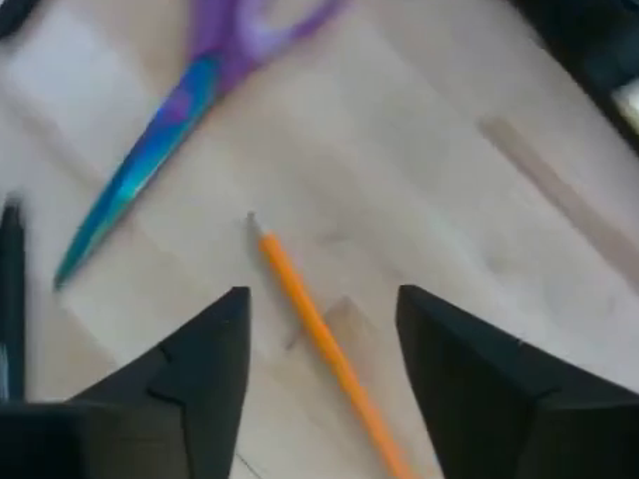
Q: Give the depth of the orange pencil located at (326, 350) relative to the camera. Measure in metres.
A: 0.187 m.
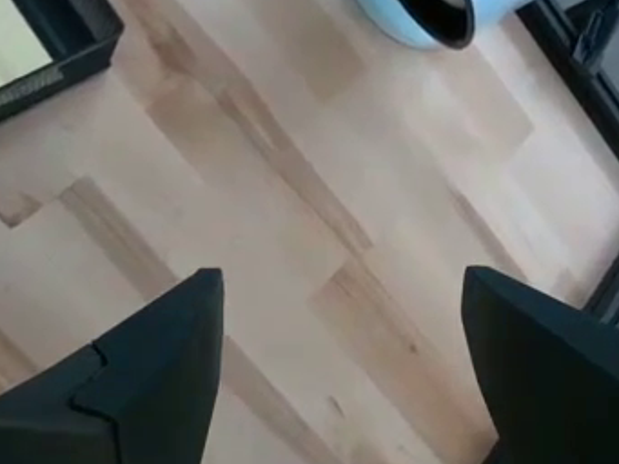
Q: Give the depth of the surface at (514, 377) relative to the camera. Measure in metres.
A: 0.089 m.
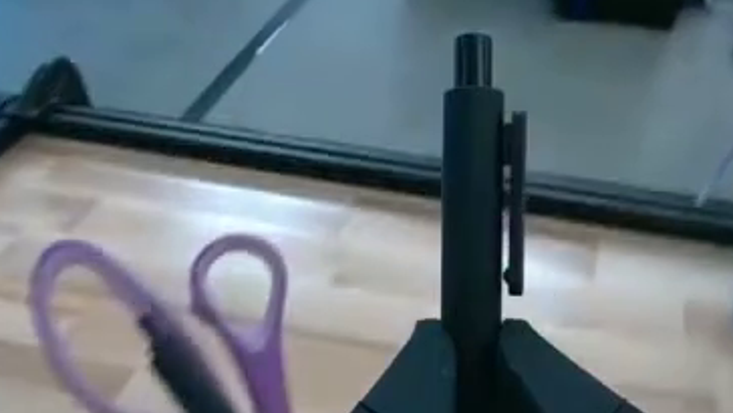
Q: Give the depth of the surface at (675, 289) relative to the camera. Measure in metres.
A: 0.400 m.
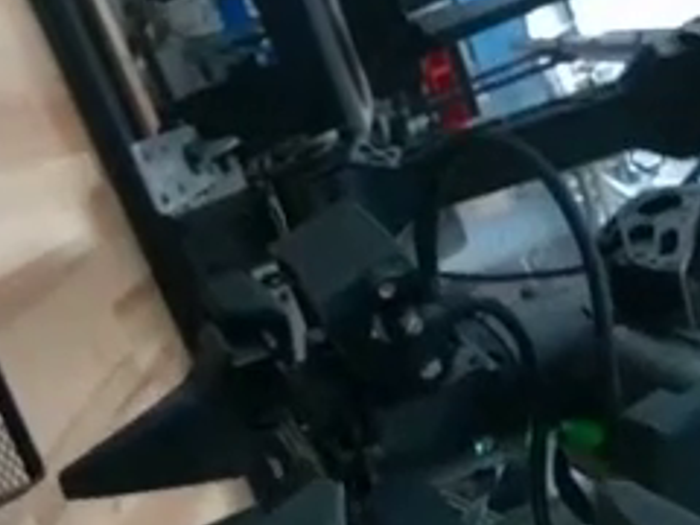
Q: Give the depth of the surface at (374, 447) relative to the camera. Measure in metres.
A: 0.296 m.
